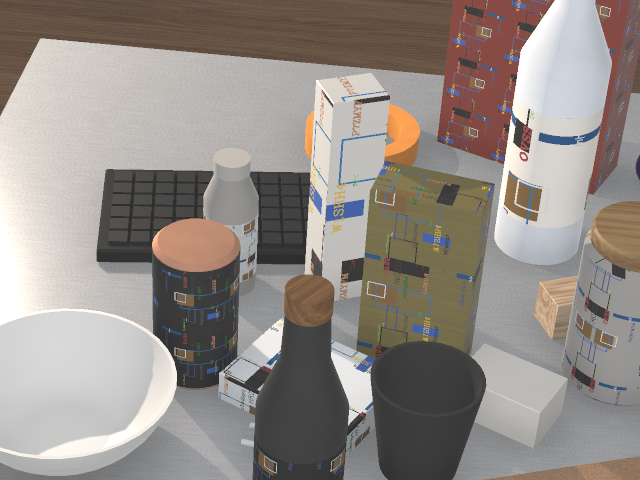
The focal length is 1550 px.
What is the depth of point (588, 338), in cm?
118.7
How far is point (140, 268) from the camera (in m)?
1.327
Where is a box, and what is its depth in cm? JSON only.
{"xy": [344, 177], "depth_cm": 123.1}
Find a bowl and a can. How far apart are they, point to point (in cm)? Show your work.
Bowl: pixel (79, 390), depth ≈ 118.5 cm
Can: pixel (196, 298), depth ≈ 114.5 cm
Gap across the image ≈ 11.8 cm
Depth gap = 118.5 - 114.5 = 4.0 cm
Distance = sqrt(gap across the image^2 + depth gap^2) = sqrt(11.8^2 + 4.0^2) = 12.5 cm
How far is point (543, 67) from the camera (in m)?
1.260
